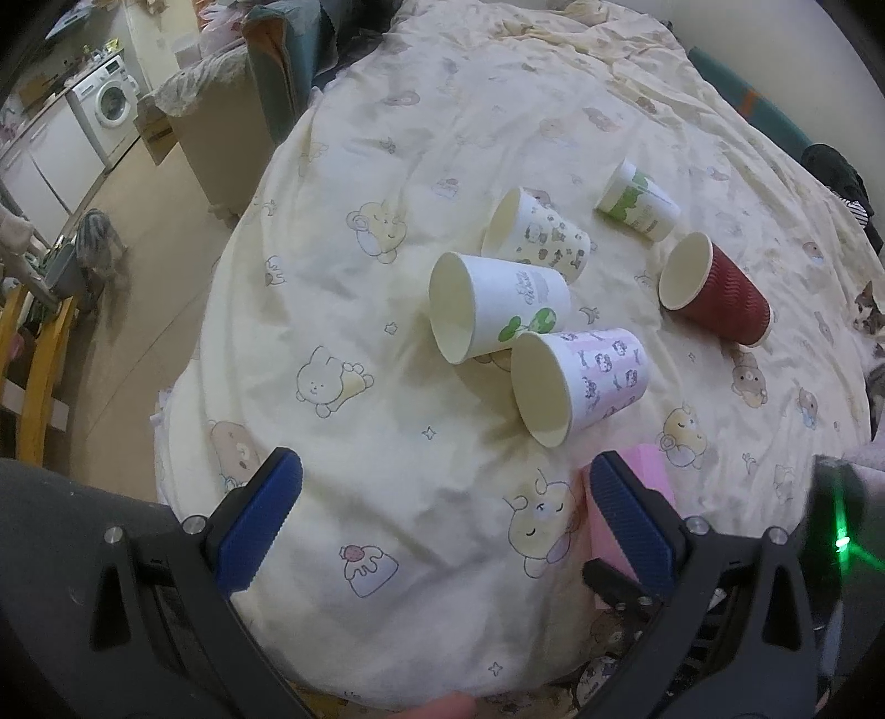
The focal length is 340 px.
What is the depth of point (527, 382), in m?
0.208
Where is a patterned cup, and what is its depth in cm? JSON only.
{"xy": [702, 285], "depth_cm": 23.2}
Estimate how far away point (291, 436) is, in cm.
18.0
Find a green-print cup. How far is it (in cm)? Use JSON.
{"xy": [631, 201], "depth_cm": 28.7}
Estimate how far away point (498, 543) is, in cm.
17.5
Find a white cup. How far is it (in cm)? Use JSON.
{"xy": [484, 300], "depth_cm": 18.7}
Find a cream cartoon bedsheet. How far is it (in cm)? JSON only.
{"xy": [422, 567], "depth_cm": 15.6}
